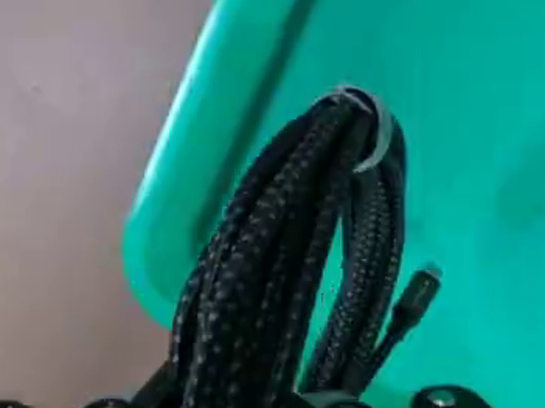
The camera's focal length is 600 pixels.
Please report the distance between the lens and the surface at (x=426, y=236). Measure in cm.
27.0 cm
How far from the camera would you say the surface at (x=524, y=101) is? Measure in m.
0.244 m
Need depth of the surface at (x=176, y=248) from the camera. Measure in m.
0.306 m
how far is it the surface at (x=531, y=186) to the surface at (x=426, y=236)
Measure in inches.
1.9 in
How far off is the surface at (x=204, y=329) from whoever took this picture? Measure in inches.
4.6 in
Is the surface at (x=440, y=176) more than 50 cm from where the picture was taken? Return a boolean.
False
